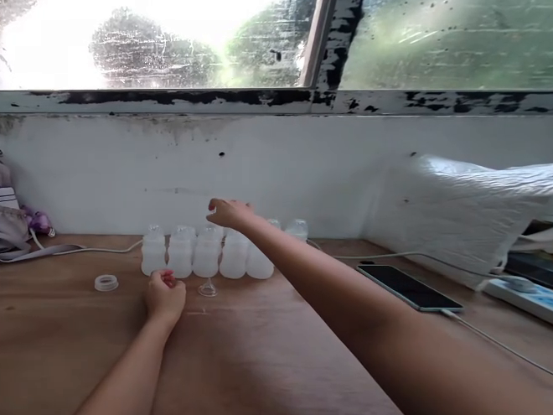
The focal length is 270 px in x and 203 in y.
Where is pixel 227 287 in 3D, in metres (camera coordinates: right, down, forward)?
(-0.083, 0.199, 0.502)

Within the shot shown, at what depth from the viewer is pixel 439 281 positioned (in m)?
0.716

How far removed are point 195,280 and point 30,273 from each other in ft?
1.104

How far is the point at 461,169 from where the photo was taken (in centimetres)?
75.9

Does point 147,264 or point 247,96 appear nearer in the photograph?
point 147,264

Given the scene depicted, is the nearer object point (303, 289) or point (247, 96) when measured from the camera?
point (303, 289)

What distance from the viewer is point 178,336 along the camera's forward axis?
345 mm

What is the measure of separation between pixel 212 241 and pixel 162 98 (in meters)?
0.469

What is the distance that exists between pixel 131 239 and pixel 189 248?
0.801 feet

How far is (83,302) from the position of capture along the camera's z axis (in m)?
0.353

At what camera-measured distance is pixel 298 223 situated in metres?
0.601

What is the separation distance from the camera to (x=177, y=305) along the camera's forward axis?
35.2cm

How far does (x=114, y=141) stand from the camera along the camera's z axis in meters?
0.557

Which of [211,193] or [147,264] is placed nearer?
[147,264]

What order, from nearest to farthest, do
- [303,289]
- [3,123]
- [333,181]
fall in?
[303,289] < [3,123] < [333,181]

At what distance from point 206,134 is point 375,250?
588mm

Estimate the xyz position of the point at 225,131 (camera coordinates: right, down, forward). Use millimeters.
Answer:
(-114, -240, 654)

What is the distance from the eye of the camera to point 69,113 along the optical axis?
508mm

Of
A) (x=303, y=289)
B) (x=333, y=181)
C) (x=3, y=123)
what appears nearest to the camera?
(x=303, y=289)

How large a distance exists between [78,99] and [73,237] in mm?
467

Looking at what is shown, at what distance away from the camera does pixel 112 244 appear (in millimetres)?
564

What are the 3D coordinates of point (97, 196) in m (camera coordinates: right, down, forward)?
(-0.450, -0.044, 0.598)

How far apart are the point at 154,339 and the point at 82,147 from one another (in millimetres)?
573
